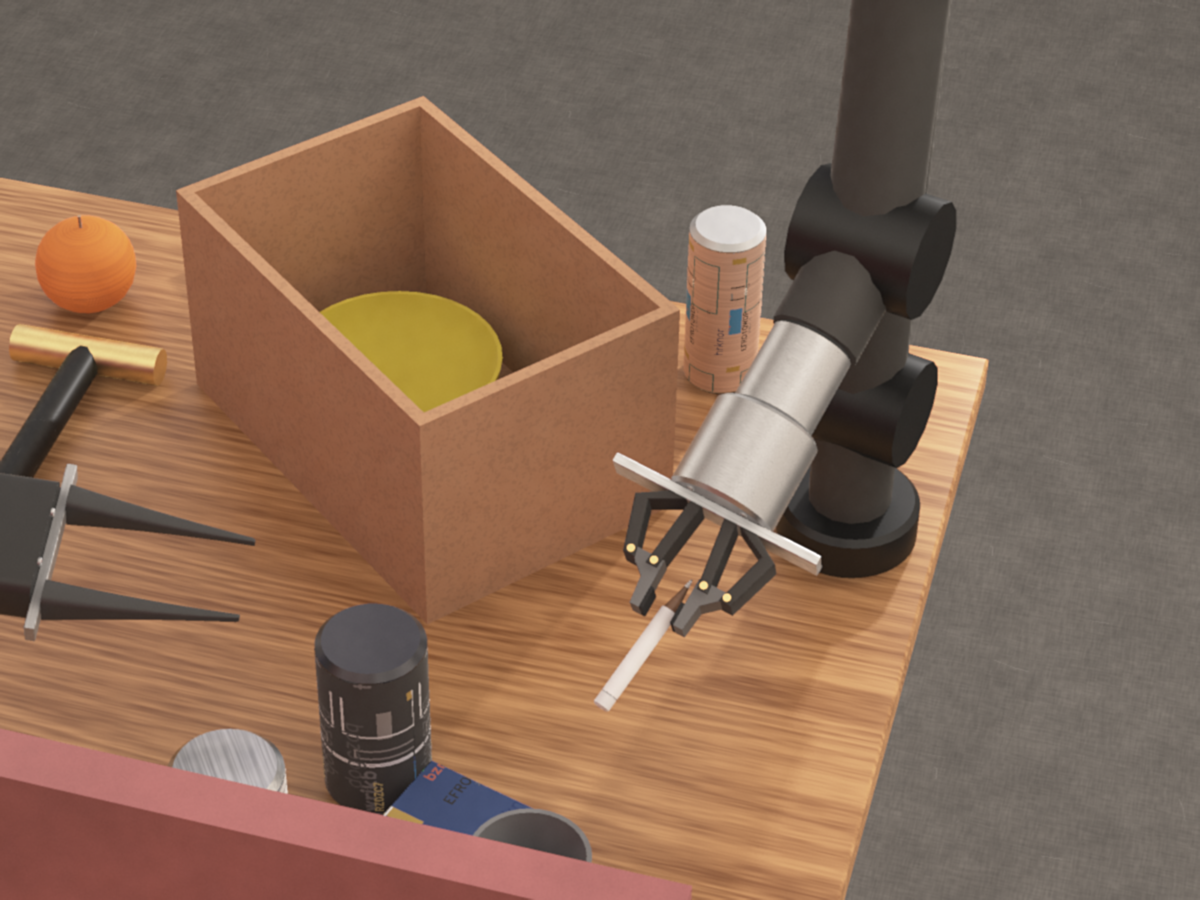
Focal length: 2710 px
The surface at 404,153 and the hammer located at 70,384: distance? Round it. 0.3 m
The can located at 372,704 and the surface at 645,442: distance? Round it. 0.3 m
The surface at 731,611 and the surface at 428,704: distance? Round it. 0.2 m
